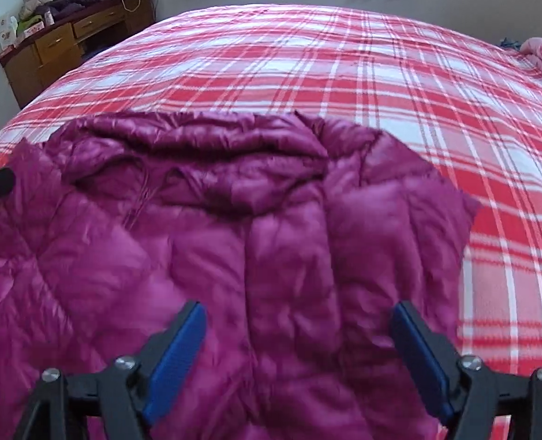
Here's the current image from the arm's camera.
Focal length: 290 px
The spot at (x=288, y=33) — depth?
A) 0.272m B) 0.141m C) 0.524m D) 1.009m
C)
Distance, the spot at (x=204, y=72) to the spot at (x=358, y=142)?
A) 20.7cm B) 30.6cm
B)
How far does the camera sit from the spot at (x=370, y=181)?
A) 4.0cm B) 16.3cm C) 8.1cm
B)
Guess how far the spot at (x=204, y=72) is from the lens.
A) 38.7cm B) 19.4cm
A)
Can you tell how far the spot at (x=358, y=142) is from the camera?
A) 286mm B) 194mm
B)
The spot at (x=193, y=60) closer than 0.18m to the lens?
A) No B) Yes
A)
